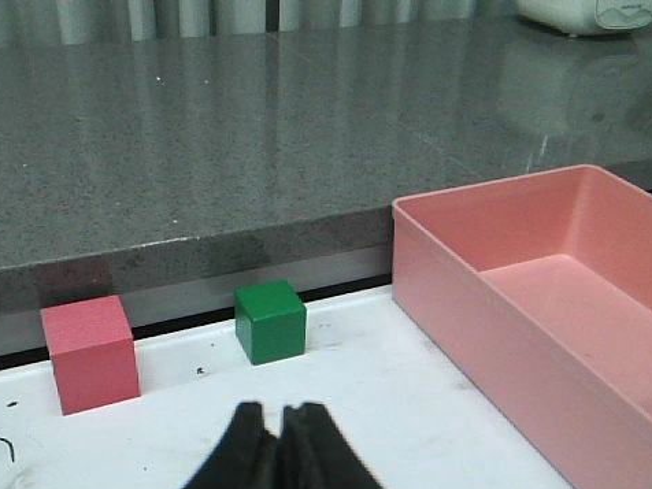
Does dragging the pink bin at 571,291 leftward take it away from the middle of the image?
no

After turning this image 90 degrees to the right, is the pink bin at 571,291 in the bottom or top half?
bottom

